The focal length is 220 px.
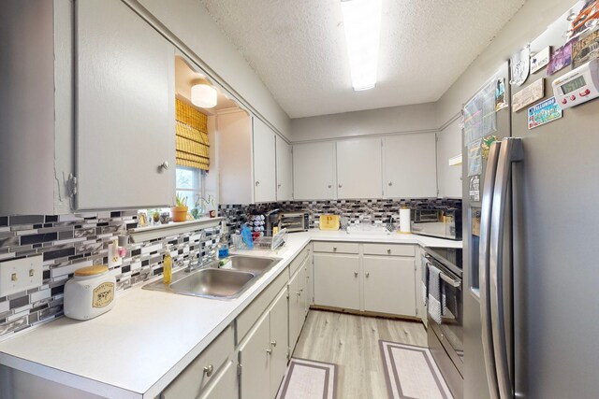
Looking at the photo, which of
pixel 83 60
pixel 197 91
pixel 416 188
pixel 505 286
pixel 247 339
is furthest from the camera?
pixel 416 188

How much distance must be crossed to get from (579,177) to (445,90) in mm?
2392

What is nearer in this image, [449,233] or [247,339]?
[247,339]

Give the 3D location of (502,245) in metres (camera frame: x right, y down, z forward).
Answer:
(0.49, 0.11, 0.52)

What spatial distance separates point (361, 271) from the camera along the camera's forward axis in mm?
2408

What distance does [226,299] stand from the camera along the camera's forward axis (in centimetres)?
99

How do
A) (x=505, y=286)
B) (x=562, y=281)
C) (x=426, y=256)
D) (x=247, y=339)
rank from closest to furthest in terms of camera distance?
(x=562, y=281), (x=505, y=286), (x=247, y=339), (x=426, y=256)

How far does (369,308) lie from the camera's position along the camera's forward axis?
2.38 m

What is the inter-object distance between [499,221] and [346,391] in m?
1.59

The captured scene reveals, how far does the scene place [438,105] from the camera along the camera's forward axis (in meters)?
2.52

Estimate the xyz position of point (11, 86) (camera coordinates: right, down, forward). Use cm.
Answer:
(-86, -34, 65)

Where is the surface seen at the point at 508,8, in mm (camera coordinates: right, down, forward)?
(1251, -1142, 1308)

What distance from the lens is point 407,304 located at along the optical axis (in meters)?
2.28

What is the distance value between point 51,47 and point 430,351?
2.79 m

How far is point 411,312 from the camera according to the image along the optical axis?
227cm

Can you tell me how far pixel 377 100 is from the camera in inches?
98.9

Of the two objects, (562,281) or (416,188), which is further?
(416,188)

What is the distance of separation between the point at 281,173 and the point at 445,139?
1859 millimetres

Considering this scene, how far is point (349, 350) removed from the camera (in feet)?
6.17

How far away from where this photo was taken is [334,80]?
2.06 metres

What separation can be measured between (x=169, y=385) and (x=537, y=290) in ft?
3.15

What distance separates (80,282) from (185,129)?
114 cm

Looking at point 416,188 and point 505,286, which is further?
point 416,188
